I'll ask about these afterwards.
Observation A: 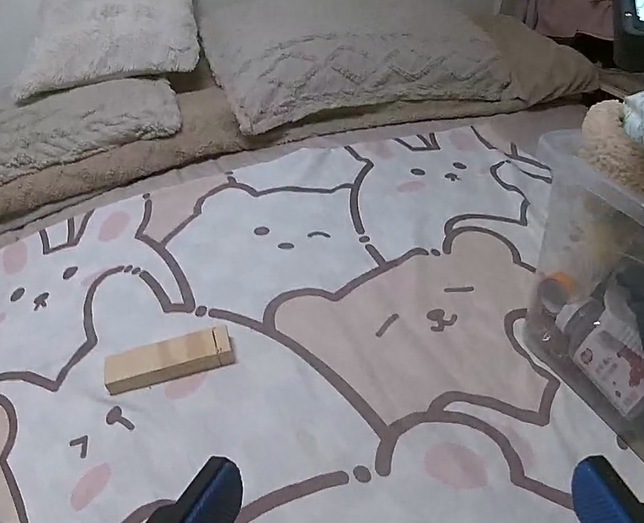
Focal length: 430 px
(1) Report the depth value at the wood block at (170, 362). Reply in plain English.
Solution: Its depth is about 347 millimetres.
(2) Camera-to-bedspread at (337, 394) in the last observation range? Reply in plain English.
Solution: Around 332 millimetres.
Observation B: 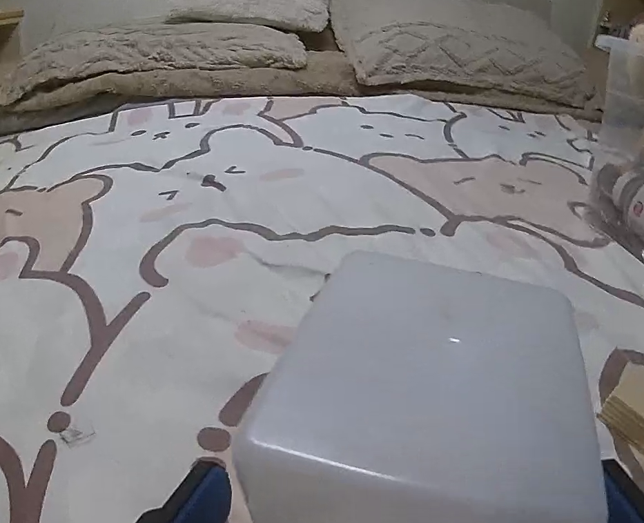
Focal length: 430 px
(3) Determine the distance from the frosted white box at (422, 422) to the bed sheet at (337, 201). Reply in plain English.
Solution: About 294 millimetres.
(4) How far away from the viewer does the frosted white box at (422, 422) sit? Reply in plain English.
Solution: 82 millimetres, roughly.
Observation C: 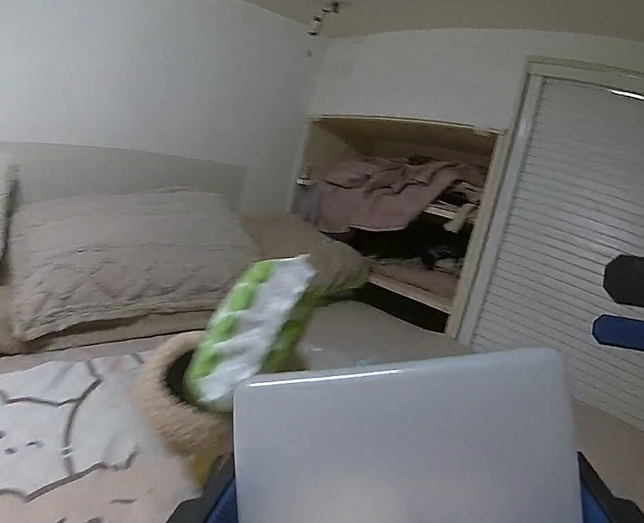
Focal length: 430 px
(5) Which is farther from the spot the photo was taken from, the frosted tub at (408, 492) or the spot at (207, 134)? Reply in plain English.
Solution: My answer is the spot at (207, 134).
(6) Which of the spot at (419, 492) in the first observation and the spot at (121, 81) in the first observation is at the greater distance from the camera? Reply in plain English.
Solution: It's the spot at (121, 81) in the first observation.
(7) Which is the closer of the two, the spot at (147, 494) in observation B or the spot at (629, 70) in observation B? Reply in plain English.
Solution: The spot at (147, 494) in observation B is closest.
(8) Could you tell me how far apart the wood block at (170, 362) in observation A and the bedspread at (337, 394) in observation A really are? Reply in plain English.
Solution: They're about 149 millimetres apart.
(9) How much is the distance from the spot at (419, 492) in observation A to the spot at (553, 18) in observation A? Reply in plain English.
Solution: Roughly 1395 millimetres in a straight line.
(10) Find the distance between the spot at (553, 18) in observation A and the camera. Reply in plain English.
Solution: Estimated at 1049 millimetres.
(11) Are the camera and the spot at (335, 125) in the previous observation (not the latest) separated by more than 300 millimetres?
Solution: yes
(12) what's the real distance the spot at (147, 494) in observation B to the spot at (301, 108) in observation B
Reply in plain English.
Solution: roughly 634 millimetres
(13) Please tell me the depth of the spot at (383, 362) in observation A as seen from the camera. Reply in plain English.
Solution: The spot at (383, 362) in observation A sits about 358 millimetres away.
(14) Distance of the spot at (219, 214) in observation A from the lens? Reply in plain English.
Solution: The depth is 555 millimetres.
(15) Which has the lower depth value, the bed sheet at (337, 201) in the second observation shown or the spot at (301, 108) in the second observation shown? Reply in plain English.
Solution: The bed sheet at (337, 201) in the second observation shown is closer to the camera.
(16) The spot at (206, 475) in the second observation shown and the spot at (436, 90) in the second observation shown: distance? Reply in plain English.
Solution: 927 millimetres
